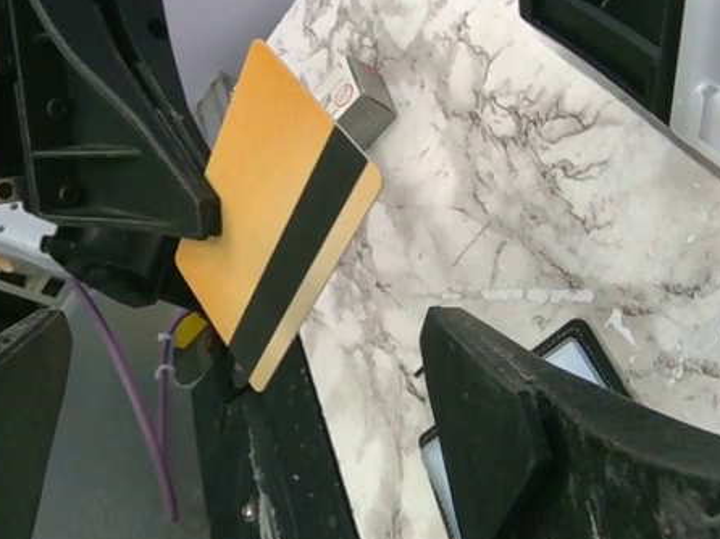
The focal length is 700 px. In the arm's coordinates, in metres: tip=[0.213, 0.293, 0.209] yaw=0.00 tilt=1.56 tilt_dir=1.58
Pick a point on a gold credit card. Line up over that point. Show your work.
Gold credit card: at (296, 179)
Going straight down, the gripper lands at: (693, 498)
Offset right in the picture ≈ 0.010 m, ignoring height (the point only appears left of the landing spot because of the viewpoint)
Offset up in the picture ≈ 0.037 m
Picture right, in the arm's axes = (cos(yaw), sin(yaw)) = (cos(0.00), sin(0.00)) = (1.000, 0.000)
Picture up, in the arm's axes = (-sin(yaw), cos(yaw)) = (0.000, 1.000)
Move = offset right × picture right + offset up × picture up = 0.010 × (1.000, 0.000) + 0.037 × (0.000, 1.000) = (0.010, 0.037) m
Target = tip + move = (0.213, 0.293) + (0.010, 0.037) = (0.223, 0.330) m
Distance to move = √(0.010² + 0.037²) = 0.038 m
Lined up already (within 0.02 m)? 0.038 ≥ 0.02, so no
